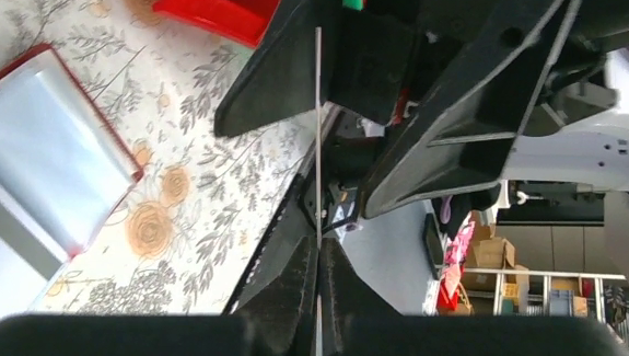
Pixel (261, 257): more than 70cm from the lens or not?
No.

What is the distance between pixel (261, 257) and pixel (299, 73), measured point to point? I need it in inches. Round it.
11in or so.

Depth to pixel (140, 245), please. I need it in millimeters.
It's roughly 335mm from the lens.

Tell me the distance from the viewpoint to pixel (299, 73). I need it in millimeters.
Maybe 215mm.

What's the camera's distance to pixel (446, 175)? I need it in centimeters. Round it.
Maybe 19cm.

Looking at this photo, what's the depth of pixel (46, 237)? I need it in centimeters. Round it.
The camera is 26cm from pixel (46, 237).

